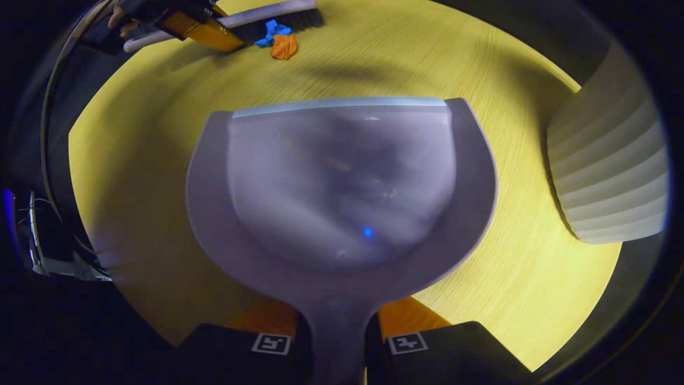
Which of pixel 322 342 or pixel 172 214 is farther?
pixel 172 214

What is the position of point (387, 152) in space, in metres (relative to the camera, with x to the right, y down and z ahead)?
(0.032, -0.031, 0.149)

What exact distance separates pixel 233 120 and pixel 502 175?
8.94 inches

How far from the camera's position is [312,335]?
8.1cm

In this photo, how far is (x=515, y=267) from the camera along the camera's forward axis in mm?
125

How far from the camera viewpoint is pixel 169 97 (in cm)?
20.1

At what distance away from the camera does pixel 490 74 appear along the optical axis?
0.181 m

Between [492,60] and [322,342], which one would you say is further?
[492,60]

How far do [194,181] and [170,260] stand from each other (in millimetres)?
99

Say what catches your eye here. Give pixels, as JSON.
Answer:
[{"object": "broom", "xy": [269, 14]}, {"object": "bin", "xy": [610, 170]}]

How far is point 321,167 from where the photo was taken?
0.150 meters

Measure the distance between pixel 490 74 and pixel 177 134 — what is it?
36.3cm

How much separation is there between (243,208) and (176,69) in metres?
0.299

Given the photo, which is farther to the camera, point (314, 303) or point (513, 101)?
point (513, 101)

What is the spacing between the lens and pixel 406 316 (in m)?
0.090

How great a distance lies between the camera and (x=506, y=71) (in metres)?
0.183

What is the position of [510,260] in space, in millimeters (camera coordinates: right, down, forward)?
(130, 61, 128)

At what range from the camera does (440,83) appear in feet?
0.584
